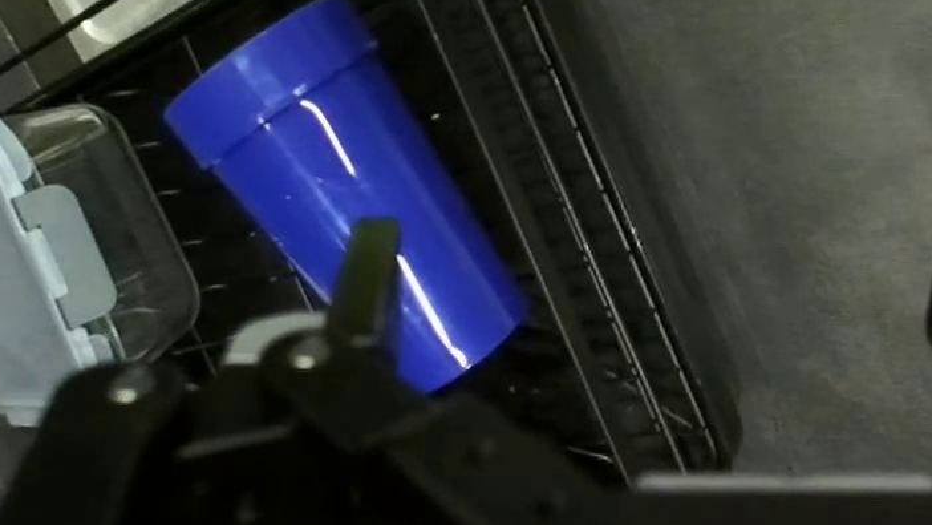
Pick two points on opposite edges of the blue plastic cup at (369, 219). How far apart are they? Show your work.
Actual span ~ 15.1 cm
Edge pixels: (244, 43), (474, 365)
Span in the image = sqrt((474 - 244)**2 + (365 - 43)**2) = 396 px
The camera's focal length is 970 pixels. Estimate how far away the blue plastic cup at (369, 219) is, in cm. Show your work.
Depth = focal length * actual span / span in the image = 970 * 15.1 / 396 = 37.0 cm
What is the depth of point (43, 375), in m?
0.444
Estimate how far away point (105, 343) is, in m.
0.413
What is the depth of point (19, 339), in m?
0.454
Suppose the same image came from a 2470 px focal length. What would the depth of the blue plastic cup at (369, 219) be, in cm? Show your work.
Depth = focal length * actual span / span in the image = 2470 * 15.1 / 396 = 94.2 cm
